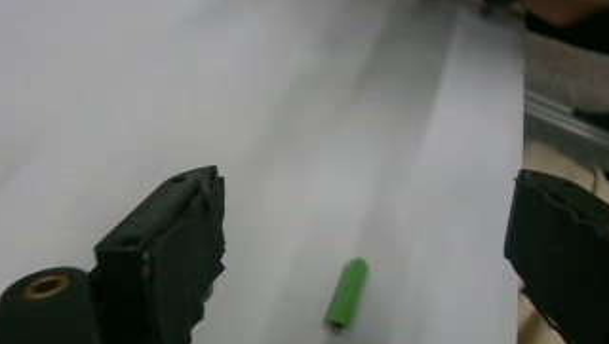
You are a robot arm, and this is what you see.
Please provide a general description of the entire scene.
Two dark gripper jaws frame a white surface on which a small green cylindrical object lies. Soft shadows extend across the surface. Beyond its right edge, blurred grey and beige areas are visible.

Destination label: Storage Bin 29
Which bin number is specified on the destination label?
Bin 29

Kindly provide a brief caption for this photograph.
Gripper jaws above a green cylinder

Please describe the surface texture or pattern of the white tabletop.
The white surface appears plain and unpatterned, with only soft shadows across it.

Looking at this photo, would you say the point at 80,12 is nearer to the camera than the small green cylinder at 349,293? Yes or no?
No

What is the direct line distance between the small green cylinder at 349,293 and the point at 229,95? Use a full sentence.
The straight-line distance between the small green cylinder at 349,293 and the point at 229,95 is 10.3 centimetres.

